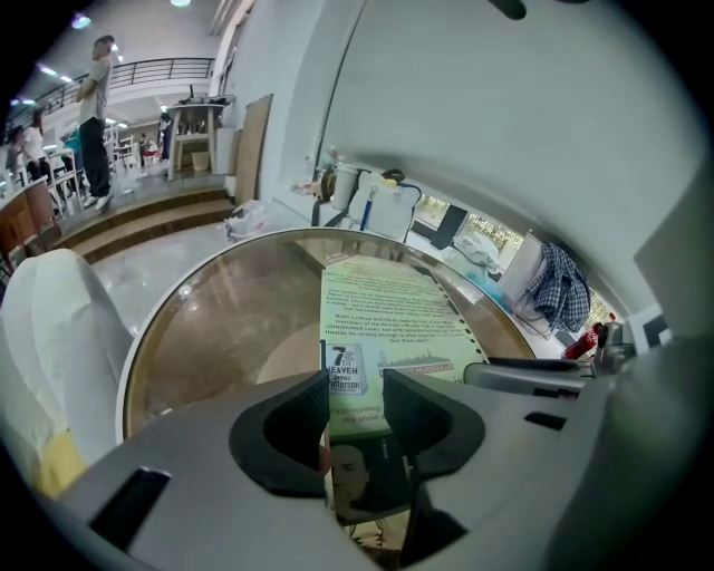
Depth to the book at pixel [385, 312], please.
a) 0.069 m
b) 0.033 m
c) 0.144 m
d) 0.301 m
c) 0.144 m
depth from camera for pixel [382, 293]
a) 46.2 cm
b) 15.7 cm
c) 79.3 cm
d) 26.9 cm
b) 15.7 cm
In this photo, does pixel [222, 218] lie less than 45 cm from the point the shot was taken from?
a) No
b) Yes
a) No
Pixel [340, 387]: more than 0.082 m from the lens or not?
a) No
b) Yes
b) Yes
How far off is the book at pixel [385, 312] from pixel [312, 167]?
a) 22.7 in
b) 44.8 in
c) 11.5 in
b) 44.8 in
